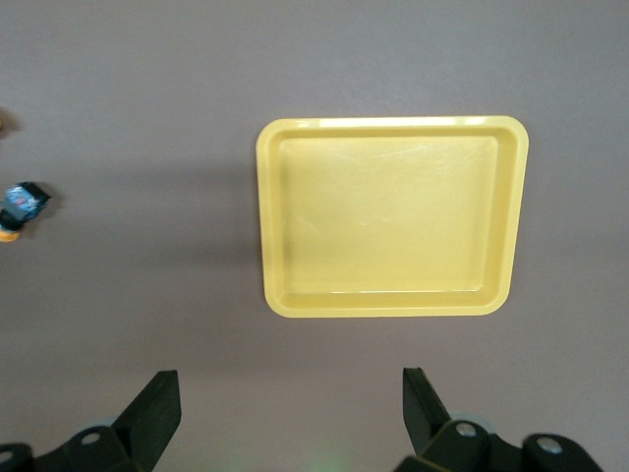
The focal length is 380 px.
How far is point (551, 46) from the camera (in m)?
0.45
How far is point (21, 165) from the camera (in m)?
0.50
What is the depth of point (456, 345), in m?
0.57
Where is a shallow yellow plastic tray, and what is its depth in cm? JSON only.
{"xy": [389, 215], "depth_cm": 51.3}
